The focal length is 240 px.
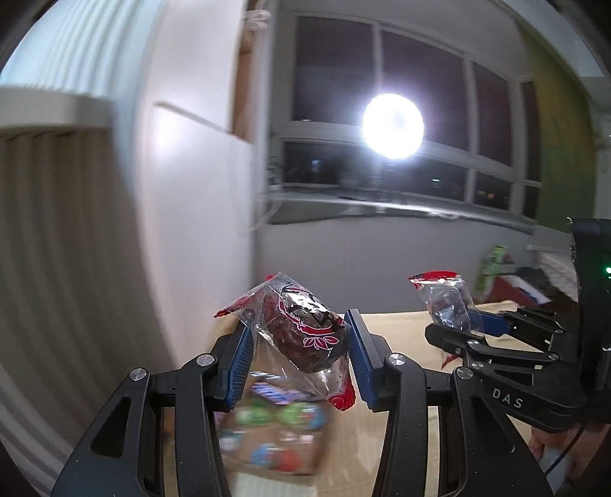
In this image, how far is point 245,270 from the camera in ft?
2.449

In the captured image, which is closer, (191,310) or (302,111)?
(191,310)

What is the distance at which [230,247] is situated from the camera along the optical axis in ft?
1.879

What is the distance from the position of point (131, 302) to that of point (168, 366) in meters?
0.102

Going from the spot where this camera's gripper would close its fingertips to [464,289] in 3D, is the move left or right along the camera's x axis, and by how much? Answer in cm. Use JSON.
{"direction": "right", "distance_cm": 12.3}

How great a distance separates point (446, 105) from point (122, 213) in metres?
2.102

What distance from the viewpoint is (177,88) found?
8.23 inches

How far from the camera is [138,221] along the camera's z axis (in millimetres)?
185

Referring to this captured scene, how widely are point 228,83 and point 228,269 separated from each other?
443mm

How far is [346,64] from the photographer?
1.246m

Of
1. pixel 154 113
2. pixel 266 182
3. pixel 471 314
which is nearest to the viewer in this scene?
pixel 471 314

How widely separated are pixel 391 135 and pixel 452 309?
887 mm

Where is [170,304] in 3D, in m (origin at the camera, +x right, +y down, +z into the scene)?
(-0.161, 0.062, 0.253)

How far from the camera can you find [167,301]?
242 mm

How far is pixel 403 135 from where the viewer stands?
0.818 metres

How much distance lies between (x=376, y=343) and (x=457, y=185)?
199.8 centimetres

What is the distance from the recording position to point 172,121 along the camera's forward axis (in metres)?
0.221

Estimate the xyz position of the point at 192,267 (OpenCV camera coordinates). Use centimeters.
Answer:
(-17.0, 2.0, 34.0)

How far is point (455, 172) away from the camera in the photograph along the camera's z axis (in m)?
1.507

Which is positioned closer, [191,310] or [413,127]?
[191,310]

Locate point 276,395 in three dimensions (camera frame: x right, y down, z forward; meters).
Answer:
(-0.033, 0.185, 0.268)

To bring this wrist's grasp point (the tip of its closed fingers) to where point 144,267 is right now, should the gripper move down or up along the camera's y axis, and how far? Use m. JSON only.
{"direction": "up", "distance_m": 0.021}

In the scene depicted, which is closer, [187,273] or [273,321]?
[273,321]

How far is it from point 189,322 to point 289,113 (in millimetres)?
1471

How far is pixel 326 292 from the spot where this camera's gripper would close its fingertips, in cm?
83.5

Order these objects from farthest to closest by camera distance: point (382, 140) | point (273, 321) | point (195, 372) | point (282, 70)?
point (282, 70) > point (382, 140) > point (273, 321) > point (195, 372)

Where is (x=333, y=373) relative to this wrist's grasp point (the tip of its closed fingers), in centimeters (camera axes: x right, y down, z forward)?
(1.4, 1.6, -3.9)
